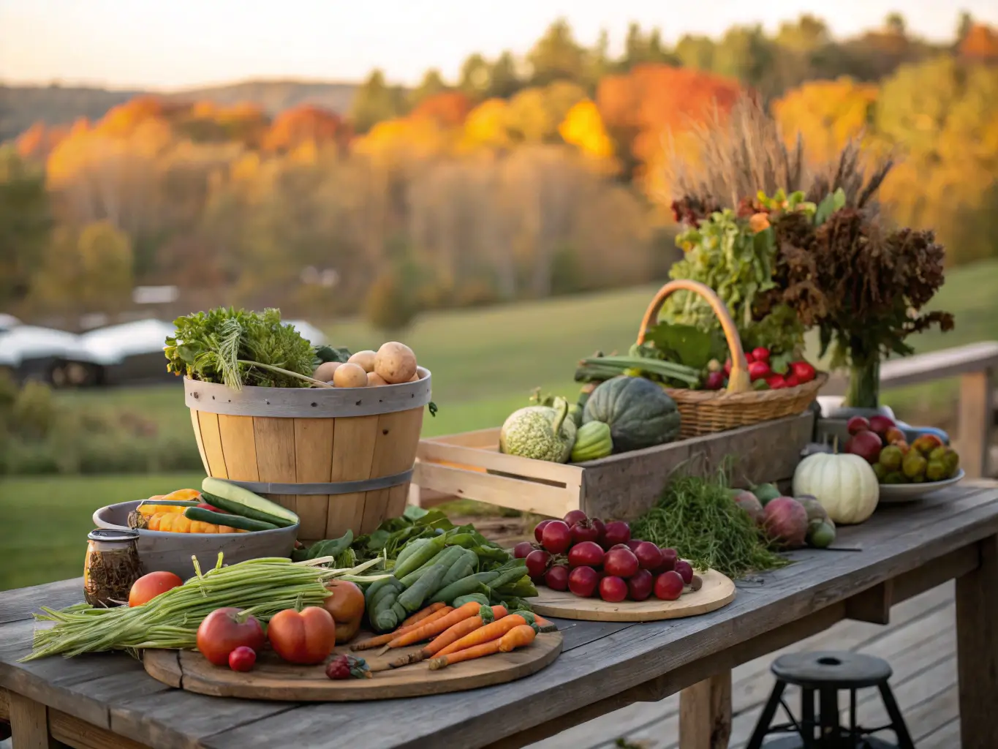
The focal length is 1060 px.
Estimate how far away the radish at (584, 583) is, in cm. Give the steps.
Opposite edges: (568, 580), (599, 580)
Physical size ≈ 6.2 cm
Size in the image = 599 - 568 = 31 px
Depth = focal length * physical size / size in the image = 1060 * 6.2 / 31 = 212.0 cm
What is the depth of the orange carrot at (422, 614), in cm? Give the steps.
Opposite edges: (399, 630), (446, 604)
Physical size ≈ 9.4 cm
Size in the image = sqrt((446 - 399)^2 + (630 - 604)^2) = 54 px
Depth = focal length * physical size / size in the image = 1060 * 9.4 / 54 = 184.5 cm
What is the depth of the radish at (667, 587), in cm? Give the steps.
Opposite edges: (653, 585), (684, 585)
Physical size ≈ 5.9 cm
Size in the image = 684 - 653 = 31 px
Depth = focal length * physical size / size in the image = 1060 * 5.9 / 31 = 201.7 cm
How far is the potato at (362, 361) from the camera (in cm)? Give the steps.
Opposite edges: (347, 361), (375, 361)
Physical size ≈ 6.1 cm
Size in the image = 375 - 347 = 28 px
Depth = focal length * physical size / size in the image = 1060 * 6.1 / 28 = 230.9 cm
